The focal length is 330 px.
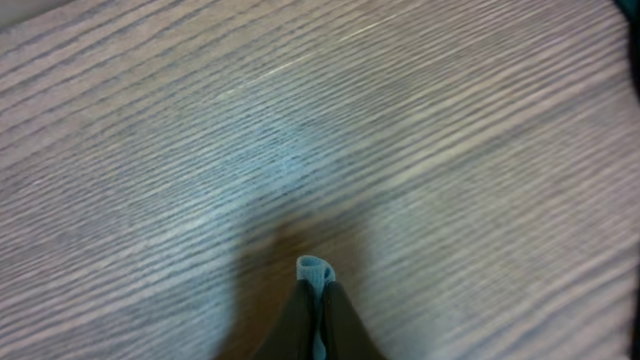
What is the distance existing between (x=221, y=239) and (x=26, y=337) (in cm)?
10.0

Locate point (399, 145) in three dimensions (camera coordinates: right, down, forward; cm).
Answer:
(4.2, -1.8, 17.2)

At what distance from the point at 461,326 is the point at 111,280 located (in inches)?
6.82

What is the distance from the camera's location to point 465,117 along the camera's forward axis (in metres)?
0.176

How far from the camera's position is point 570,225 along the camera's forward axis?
172mm

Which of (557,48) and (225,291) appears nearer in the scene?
(225,291)

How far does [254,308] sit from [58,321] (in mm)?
93

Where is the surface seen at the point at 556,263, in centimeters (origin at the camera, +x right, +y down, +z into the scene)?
(12.3, 4.3, 17.0)

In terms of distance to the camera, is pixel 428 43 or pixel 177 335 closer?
pixel 177 335

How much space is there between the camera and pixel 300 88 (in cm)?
17.2

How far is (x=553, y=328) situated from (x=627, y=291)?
4.4cm

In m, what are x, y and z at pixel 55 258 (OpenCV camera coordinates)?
(-0.128, 0.038, 0.156)

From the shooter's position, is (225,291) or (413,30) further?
(413,30)

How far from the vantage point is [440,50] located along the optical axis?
17.9cm

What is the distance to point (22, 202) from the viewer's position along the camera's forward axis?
0.158 meters

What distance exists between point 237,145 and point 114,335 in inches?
4.25

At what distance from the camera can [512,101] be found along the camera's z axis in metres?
0.178

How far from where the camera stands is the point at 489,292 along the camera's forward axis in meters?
0.166

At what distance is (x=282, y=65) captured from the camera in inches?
6.80

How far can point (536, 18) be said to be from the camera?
0.184 meters

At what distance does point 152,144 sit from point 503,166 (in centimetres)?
18.3
